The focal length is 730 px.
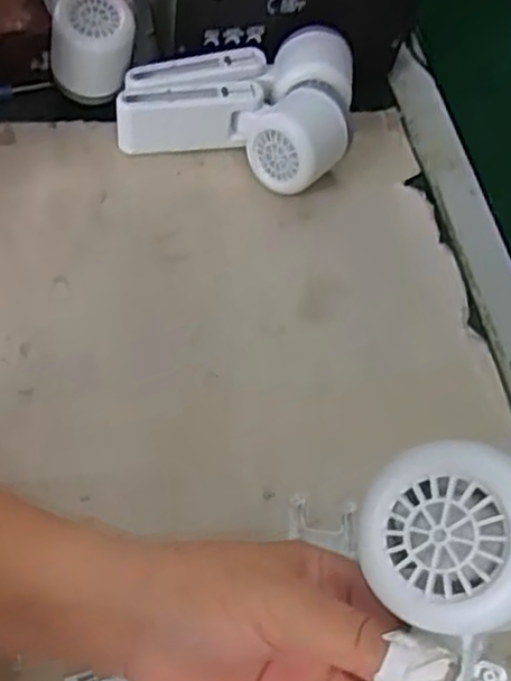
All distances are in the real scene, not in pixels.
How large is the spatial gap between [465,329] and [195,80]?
260mm

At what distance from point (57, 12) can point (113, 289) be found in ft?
0.667

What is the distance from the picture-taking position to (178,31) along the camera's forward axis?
58.2 centimetres

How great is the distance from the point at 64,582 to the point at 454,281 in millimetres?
375

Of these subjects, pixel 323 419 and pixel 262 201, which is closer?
pixel 323 419

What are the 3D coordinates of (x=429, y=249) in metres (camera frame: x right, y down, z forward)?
(0.116, -0.058, 0.551)

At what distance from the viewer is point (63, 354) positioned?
453 millimetres

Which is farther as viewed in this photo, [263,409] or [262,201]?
[262,201]

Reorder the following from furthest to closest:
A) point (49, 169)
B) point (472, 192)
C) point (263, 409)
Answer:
point (472, 192) → point (49, 169) → point (263, 409)

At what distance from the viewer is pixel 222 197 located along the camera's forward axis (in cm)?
55.7

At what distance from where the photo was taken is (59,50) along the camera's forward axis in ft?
1.801

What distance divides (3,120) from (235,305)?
0.765 feet

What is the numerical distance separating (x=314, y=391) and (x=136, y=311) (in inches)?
4.98

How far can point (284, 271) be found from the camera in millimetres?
532

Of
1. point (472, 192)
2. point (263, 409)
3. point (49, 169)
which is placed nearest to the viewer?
point (263, 409)

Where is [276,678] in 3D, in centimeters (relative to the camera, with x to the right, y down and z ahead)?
(0.9, 12.7, 26.3)

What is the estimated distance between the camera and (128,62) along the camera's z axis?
0.563 m

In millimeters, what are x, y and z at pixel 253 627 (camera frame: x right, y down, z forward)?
(0, 93, 228)

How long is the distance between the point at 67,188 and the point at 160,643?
14.65 inches

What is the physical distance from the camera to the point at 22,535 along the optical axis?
259 millimetres

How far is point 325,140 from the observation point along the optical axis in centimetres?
54.2

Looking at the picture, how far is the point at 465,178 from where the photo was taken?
23.77 inches

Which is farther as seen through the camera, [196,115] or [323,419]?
[196,115]
